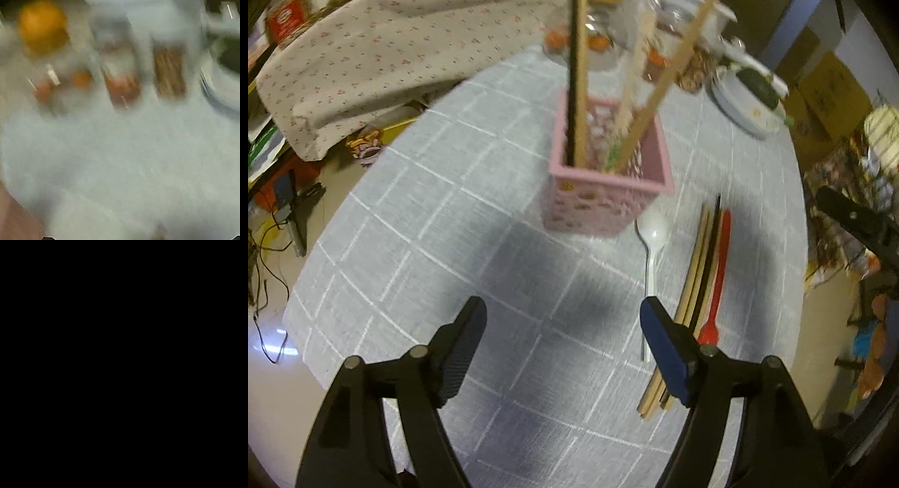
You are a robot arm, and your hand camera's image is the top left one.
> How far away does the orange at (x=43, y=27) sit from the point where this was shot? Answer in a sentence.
Measured from the camera, the orange at (x=43, y=27) is 367 millimeters away.
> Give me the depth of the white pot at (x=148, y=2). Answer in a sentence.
In camera coordinates, the white pot at (x=148, y=2) has a depth of 366 millimeters.
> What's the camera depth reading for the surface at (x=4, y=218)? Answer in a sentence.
Looking through the camera, the surface at (x=4, y=218) is about 209 millimeters away.
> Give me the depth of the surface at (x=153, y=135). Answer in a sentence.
Measured from the camera, the surface at (x=153, y=135) is 373 millimeters away.
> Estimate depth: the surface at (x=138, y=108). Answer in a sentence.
From where the picture was taken, the surface at (x=138, y=108) is about 426 millimeters away.
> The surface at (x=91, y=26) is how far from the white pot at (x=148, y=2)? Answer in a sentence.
Going straight from the white pot at (x=148, y=2) to the surface at (x=91, y=26) covers 94 millimeters.
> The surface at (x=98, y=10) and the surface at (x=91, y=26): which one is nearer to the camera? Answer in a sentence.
Out of the surface at (x=98, y=10) and the surface at (x=91, y=26), closest to the camera is the surface at (x=91, y=26).
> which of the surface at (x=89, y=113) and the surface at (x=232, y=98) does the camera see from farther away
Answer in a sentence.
Between the surface at (x=89, y=113) and the surface at (x=232, y=98), the greater distance from the camera belongs to the surface at (x=89, y=113).
